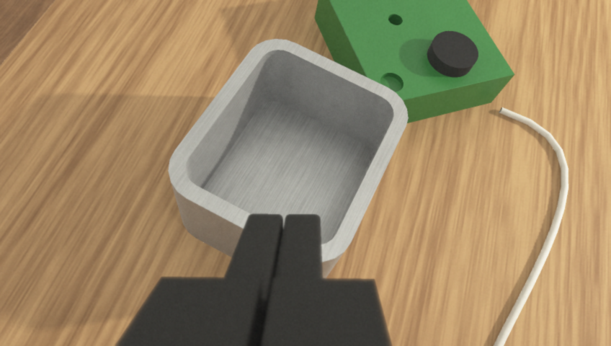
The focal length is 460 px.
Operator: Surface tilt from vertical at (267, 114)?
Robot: 90 degrees.
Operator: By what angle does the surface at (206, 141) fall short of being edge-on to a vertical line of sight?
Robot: 0 degrees.
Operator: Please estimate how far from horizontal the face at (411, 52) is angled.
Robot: 0 degrees.
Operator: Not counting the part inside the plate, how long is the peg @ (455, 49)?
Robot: 11mm.
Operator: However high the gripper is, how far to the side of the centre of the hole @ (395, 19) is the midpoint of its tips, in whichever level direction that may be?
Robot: 237mm.
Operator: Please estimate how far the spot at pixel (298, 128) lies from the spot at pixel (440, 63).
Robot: 114mm.
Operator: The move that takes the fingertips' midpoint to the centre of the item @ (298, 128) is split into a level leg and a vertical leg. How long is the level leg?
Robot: 90mm.
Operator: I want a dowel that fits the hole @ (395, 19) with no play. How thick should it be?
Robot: 12mm.
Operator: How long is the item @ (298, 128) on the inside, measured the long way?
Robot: 109mm.
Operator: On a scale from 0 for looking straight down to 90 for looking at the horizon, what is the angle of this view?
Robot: 28 degrees.
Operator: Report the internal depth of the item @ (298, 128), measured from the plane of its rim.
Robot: 57mm.
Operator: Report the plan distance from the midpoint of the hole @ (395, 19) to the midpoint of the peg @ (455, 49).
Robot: 52mm.
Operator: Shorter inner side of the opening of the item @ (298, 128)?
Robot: 91mm.
